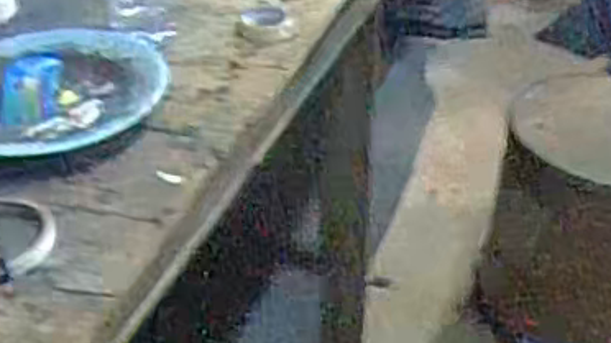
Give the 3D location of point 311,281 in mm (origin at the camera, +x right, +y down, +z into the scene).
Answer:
(10, 187, 1641)

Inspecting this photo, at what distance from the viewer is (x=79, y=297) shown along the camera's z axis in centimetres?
62.9

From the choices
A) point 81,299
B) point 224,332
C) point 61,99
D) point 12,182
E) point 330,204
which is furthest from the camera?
point 330,204

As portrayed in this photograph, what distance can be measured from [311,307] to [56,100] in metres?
0.878

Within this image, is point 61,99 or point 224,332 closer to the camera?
point 61,99

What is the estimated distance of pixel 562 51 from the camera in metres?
2.450

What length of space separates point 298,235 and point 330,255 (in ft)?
0.413

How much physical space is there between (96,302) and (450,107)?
142.4cm

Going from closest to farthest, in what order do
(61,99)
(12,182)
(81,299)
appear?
(81,299), (12,182), (61,99)

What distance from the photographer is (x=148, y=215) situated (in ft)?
2.276

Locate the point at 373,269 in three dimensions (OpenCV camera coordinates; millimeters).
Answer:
(136, 197, 1928)

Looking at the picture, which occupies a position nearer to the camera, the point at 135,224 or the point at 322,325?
the point at 135,224

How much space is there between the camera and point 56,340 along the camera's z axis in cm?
59.8

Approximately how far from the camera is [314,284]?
164.4 centimetres

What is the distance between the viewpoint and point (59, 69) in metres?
0.848

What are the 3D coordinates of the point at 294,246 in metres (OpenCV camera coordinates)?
(-0.018, 0.130, 1.656)

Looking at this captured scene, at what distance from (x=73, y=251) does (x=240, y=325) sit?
3.091 ft

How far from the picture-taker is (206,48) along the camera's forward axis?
0.927 meters

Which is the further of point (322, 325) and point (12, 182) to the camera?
point (322, 325)

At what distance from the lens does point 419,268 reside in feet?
6.582

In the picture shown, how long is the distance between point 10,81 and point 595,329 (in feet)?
4.126

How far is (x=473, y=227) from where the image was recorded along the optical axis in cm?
205.2

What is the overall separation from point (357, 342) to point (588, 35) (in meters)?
1.191
